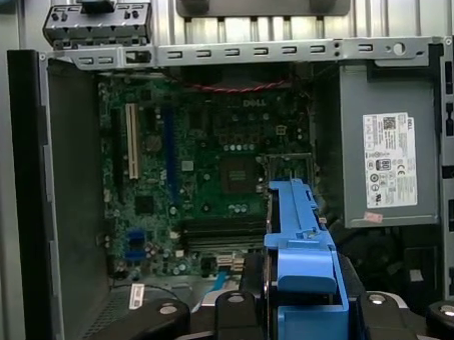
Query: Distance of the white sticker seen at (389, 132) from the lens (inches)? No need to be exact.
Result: 13
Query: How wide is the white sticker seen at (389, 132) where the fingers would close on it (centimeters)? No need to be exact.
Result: 4
